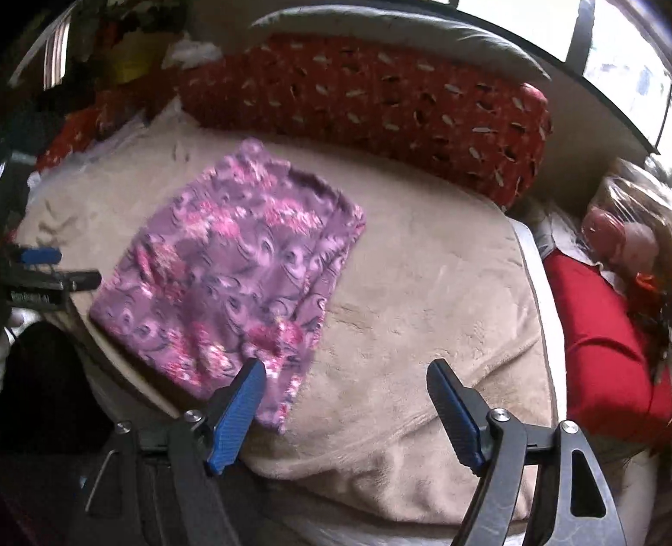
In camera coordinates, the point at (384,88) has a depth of 471 millimetres.
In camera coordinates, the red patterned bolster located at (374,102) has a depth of 500 millimetres.
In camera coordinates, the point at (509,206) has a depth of 525 millimetres.
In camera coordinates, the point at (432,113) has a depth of 472 millimetres.
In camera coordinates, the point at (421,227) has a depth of 353 millimetres.
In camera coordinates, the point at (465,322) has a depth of 245 millimetres.
